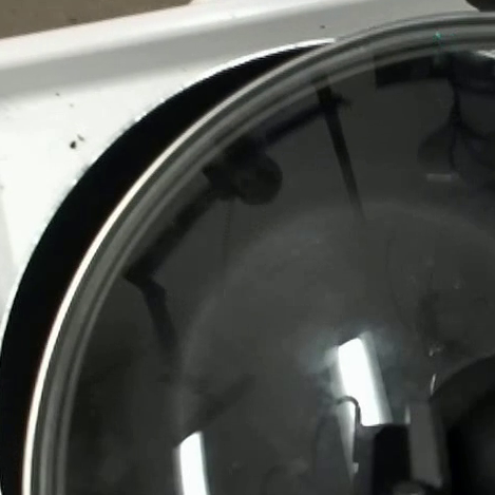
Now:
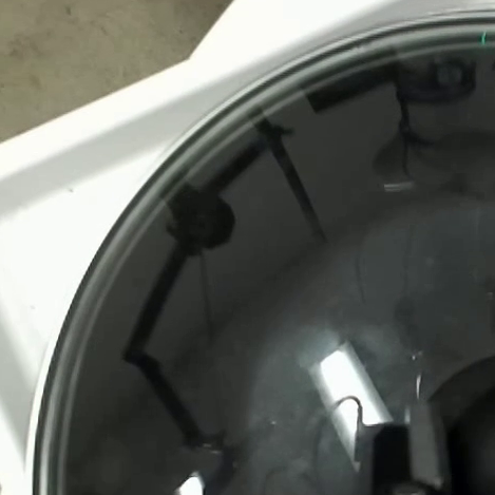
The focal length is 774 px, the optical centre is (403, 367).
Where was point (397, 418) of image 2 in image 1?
moved
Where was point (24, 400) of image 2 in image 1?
out of view
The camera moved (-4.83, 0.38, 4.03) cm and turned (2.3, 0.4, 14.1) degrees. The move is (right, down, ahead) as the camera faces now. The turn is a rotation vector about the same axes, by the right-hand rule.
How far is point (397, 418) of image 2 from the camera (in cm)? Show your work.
Same point in image 1: it moved, so can't triangulate
Depth by eye ≈ 19.6 cm
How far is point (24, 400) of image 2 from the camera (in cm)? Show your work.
Same point in image 1: out of view, so can't triangulate
Depth by eye ≈ 29.8 cm
